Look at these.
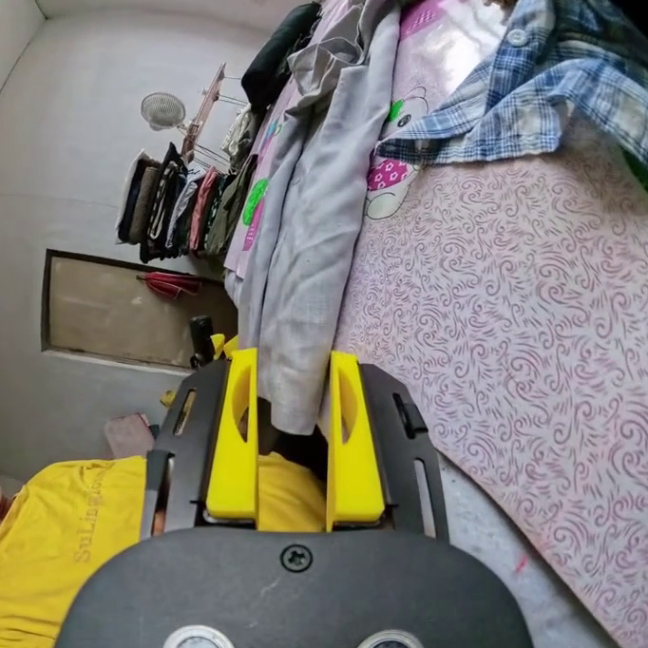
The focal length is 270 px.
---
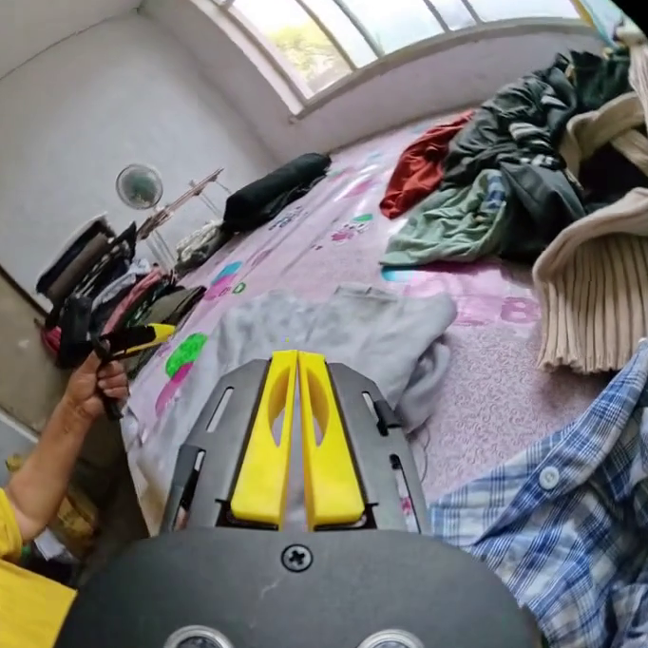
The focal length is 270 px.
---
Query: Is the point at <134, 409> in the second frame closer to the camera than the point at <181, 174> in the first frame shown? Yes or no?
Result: Yes.
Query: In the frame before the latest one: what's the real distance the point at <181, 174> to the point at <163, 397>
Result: 173.2 centimetres.
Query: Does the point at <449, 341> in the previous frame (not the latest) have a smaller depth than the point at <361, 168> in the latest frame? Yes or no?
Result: Yes.
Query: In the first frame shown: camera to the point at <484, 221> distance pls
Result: 10.5 centimetres.
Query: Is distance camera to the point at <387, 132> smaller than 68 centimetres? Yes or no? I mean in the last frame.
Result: No.
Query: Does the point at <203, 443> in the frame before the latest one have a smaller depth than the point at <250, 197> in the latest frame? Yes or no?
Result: Yes.
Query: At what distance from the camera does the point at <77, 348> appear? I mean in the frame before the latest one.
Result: 155.7 centimetres.
